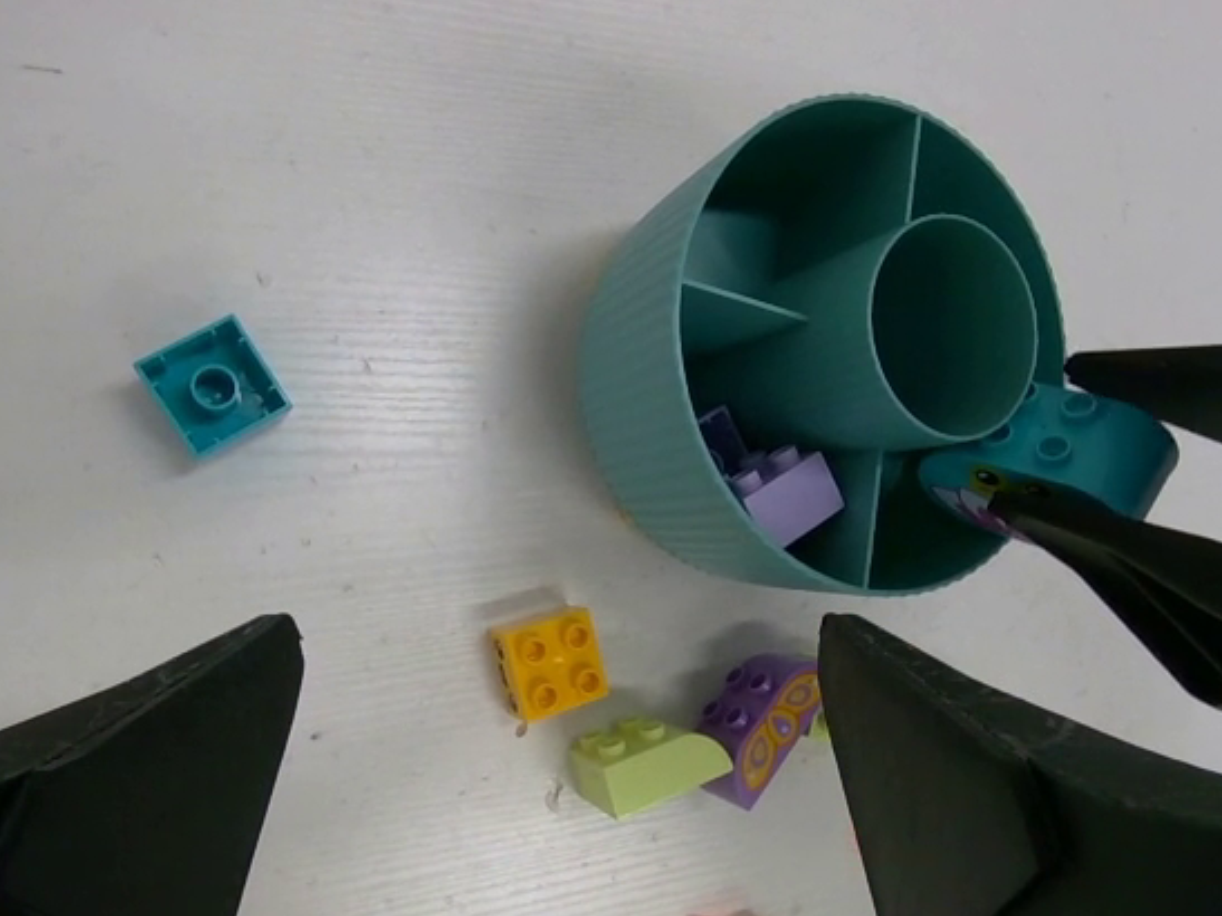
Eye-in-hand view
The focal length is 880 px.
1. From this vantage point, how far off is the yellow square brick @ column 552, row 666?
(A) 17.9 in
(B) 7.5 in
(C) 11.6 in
C
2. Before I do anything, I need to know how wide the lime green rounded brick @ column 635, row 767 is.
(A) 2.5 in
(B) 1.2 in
B
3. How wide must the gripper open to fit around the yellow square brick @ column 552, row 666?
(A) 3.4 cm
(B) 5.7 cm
A
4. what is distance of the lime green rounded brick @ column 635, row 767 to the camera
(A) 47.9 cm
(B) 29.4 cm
B
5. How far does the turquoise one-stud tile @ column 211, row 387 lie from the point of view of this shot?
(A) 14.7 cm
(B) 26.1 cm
B
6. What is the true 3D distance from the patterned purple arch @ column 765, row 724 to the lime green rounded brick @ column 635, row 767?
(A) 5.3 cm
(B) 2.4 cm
A
